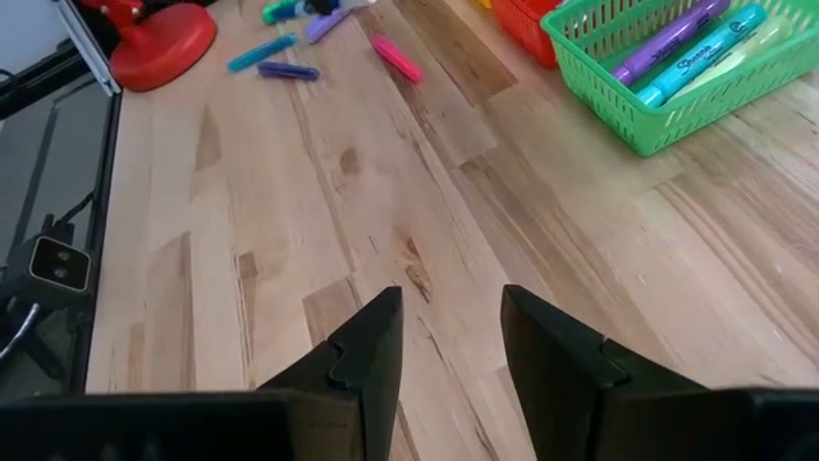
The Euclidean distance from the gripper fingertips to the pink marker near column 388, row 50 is 13.7 inches.
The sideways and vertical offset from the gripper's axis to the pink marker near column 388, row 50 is 1.5 inches left and 3.1 inches up.
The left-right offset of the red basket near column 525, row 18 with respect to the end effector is 2.7 inches right.
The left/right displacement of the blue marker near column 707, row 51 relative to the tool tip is 7.0 inches right.
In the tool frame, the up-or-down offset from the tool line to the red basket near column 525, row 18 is 3.7 inches up.
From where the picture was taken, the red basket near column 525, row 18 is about 11.7 inches away.
